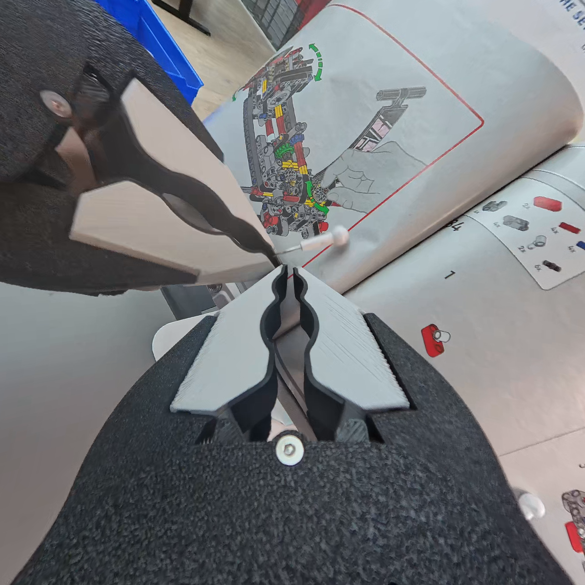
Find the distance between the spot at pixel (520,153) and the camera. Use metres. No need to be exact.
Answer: roughly 0.12 m
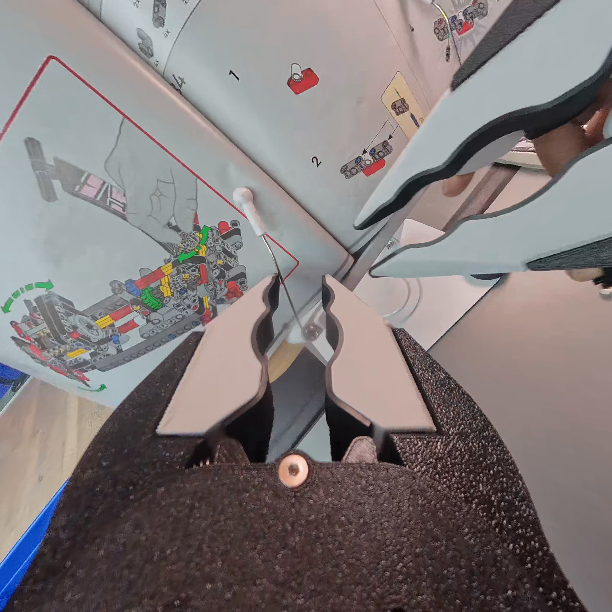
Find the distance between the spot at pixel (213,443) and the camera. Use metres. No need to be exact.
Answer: roughly 0.06 m
